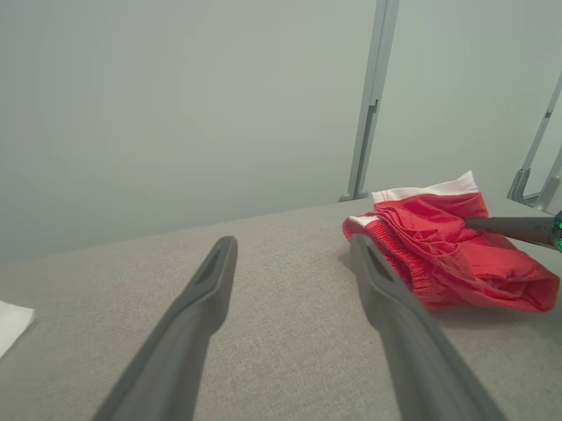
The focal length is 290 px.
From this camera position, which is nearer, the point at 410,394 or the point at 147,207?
the point at 410,394

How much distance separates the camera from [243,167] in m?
0.686

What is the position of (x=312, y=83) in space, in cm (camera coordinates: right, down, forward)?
(7.4, -29.2, 67.1)

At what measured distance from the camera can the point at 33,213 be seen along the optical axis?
0.548 meters

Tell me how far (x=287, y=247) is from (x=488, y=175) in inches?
45.75

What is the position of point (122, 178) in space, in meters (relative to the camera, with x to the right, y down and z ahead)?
(-0.315, -0.064, 0.588)

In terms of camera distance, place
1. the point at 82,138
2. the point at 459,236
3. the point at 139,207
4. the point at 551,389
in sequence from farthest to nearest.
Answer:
1. the point at 139,207
2. the point at 82,138
3. the point at 459,236
4. the point at 551,389

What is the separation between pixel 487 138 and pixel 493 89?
0.575 feet

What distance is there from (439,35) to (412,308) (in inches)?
36.63

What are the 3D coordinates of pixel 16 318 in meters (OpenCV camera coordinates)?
(-0.199, 0.081, 0.215)

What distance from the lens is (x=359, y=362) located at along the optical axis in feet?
0.644

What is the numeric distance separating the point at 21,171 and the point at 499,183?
154.7 cm

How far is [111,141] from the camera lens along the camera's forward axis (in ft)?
1.822

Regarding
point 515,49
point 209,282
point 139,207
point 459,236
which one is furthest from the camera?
point 515,49

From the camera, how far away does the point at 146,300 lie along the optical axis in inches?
9.85

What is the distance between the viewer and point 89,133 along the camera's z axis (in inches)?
21.08

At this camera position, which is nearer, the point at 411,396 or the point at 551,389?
the point at 411,396

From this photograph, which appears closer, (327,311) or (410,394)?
(410,394)

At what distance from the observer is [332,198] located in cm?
83.5

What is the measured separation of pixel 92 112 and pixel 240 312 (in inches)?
19.23

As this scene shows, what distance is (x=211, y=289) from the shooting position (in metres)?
0.076

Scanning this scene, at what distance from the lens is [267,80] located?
62.6 cm

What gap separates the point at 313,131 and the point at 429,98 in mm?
394
